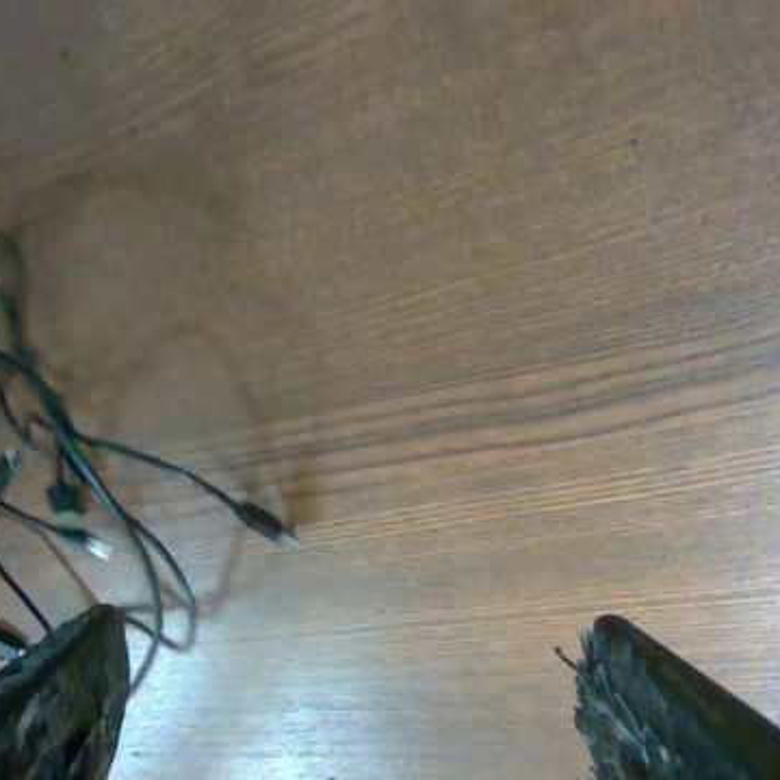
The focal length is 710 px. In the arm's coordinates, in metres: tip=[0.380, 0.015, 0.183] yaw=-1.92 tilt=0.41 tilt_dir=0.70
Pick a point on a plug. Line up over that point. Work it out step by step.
Plug: at (254, 516)
Where the gripper would land: (543, 374)
Gap right in the picture: about -0.130 m
Gap up in the picture: about -0.079 m
Picture right, in the arm's axes = (cos(yaw), sin(yaw)) = (cos(-1.92), sin(-1.92)) = (-0.342, -0.940)
Picture up, in the arm's axes = (-sin(yaw), cos(yaw)) = (0.940, -0.342)
Move = gap right * picture right + gap up * picture up = -0.130 * (-0.342, -0.940) + (-0.079) * (0.940, -0.342) = (-0.030, 0.149) m
Target = tip + move = (0.380, 0.015) + (-0.030, 0.149) = (0.350, 0.164) m
Length of the move = sqrt((-0.030)^2 + 0.149^2) = 0.152 m
Lined up before moving (within 0.02 m)? 0.152 >= 0.02, so no
